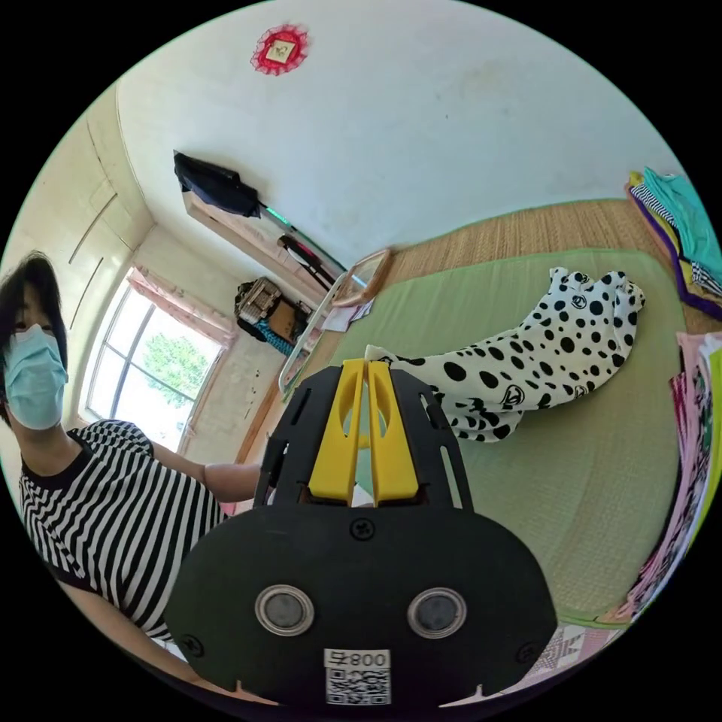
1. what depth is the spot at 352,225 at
3.9 ft.
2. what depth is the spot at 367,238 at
4.1 ft.
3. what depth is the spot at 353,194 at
3.1 ft.
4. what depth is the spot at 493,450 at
1.3 ft.
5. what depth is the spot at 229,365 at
10.7 ft.
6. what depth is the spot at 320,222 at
4.1 ft.
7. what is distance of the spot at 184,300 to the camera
8.7 ft.
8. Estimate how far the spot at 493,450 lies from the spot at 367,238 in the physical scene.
4.4 ft.
